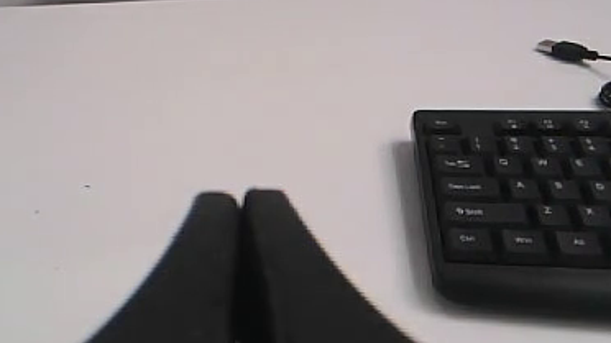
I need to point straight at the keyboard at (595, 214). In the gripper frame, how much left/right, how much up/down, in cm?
The alignment correction needed for the keyboard at (595, 214) in the gripper's own frame is 16.2 centimetres right and 12.0 centimetres down.
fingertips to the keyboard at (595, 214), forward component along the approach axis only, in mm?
The remaining forward travel before the fingers are even with the keyboard at (595, 214) is 222 millimetres.
